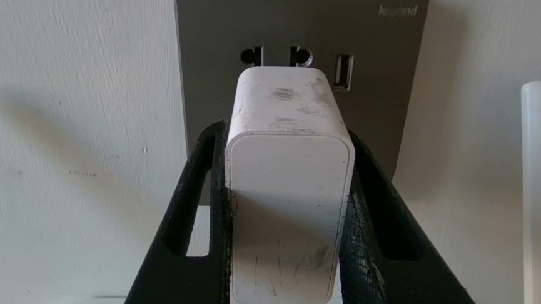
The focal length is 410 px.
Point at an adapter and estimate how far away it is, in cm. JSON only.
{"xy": [289, 186], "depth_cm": 9.2}
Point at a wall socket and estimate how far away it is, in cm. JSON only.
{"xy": [393, 42], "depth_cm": 13.9}
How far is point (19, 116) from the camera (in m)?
0.167
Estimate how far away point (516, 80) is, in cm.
15.0
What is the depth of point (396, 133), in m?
0.154
